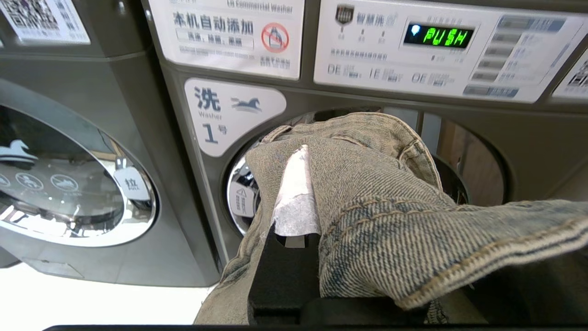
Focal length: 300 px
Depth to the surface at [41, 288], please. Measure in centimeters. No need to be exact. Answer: 103 cm
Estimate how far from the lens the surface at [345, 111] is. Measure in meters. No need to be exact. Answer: 0.41 m
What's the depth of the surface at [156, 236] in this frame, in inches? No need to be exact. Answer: 31 in
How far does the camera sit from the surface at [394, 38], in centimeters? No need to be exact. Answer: 33 cm
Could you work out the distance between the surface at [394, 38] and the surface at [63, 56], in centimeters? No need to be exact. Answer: 45 cm
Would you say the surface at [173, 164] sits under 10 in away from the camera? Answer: nope
